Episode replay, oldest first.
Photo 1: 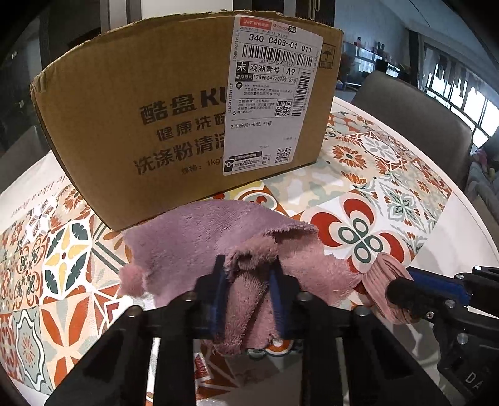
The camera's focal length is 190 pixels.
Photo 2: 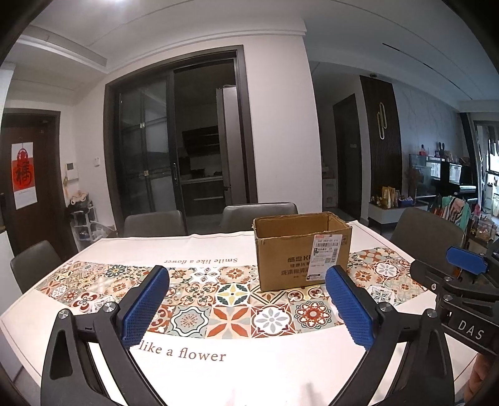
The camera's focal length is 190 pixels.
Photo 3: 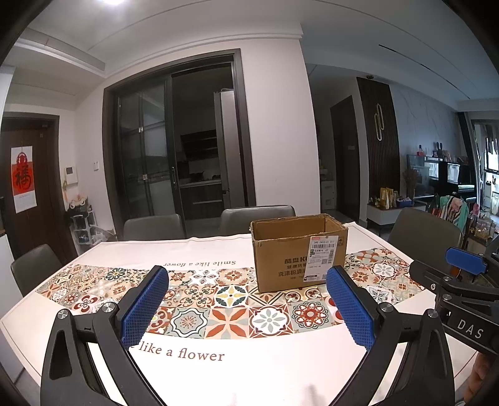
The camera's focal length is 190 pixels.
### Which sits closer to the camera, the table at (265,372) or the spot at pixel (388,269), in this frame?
the table at (265,372)

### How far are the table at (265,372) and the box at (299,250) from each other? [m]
0.272 m

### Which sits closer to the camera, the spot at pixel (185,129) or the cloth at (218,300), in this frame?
the cloth at (218,300)

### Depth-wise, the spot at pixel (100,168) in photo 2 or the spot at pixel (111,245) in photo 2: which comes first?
the spot at pixel (111,245) in photo 2

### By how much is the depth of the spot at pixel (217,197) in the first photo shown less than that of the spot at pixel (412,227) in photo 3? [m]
0.358 m

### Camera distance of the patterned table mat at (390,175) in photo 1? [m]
0.202 m

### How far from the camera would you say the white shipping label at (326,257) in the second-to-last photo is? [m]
0.421 m

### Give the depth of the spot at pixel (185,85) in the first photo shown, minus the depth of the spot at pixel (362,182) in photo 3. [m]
-2.443 m

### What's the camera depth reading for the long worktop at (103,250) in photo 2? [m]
0.741 m

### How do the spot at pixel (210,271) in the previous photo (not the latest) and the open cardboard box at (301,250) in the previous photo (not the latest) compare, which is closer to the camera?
the open cardboard box at (301,250) in the previous photo (not the latest)

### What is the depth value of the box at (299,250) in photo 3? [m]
0.421 m

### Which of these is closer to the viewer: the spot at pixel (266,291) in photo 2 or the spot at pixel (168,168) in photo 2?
the spot at pixel (266,291) in photo 2

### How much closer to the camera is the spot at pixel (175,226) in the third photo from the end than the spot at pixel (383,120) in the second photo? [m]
1.866 m

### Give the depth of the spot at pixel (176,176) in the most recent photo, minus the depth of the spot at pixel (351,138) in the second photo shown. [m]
-1.026 m

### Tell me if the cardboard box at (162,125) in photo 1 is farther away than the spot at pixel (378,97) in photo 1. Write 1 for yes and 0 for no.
0

